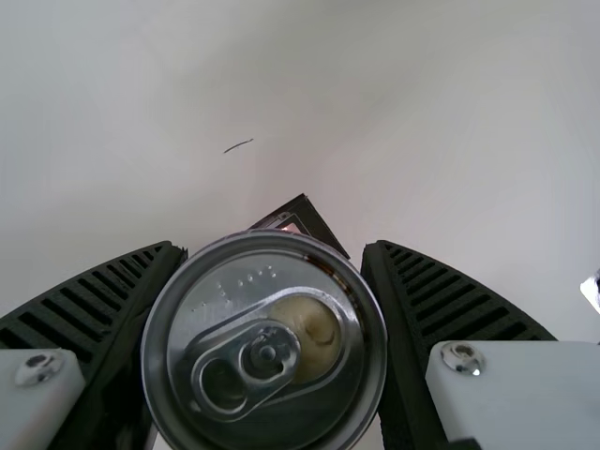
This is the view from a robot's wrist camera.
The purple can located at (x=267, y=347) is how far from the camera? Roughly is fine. approx. 9 centimetres
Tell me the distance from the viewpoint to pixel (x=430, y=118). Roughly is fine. approx. 28 centimetres
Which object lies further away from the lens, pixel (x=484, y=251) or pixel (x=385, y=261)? pixel (x=484, y=251)
